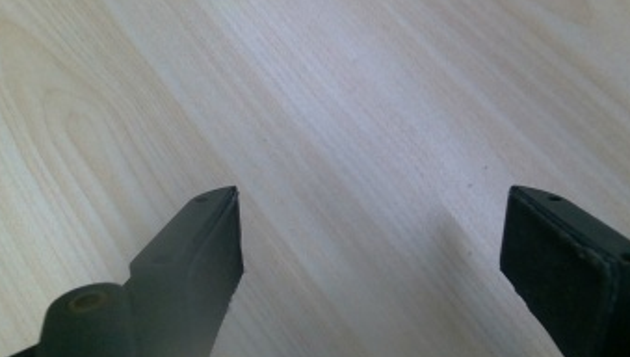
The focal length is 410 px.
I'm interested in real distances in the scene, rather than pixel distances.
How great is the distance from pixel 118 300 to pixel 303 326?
0.253ft

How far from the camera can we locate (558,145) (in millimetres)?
132

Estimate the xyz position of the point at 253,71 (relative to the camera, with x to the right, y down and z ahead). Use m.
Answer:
(-0.022, -0.039, 0.149)

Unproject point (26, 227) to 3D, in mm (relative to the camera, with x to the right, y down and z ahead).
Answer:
(-102, 18, 148)

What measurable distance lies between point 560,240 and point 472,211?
2.26 inches

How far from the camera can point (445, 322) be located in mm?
126

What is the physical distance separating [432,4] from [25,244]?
168 millimetres

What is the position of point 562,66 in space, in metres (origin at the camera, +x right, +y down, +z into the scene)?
(0.086, -0.039, 0.136)

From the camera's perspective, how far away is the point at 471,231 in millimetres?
130

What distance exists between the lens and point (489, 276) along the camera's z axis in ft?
0.42

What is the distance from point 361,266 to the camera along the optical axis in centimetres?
13.2

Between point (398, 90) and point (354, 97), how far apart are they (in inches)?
0.62

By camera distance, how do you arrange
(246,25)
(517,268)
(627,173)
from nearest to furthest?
(517,268), (627,173), (246,25)

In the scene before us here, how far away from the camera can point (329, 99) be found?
0.471 feet

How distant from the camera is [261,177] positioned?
141mm

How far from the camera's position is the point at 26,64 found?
0.522 feet

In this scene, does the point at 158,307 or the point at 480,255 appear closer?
the point at 158,307

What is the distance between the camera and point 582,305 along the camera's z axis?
69 millimetres

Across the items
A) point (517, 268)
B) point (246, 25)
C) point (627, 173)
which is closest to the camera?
point (517, 268)

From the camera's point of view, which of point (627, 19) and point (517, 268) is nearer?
point (517, 268)

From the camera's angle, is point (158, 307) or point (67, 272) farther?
point (67, 272)

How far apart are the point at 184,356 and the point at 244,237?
6.9 centimetres

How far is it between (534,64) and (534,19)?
0.02 metres
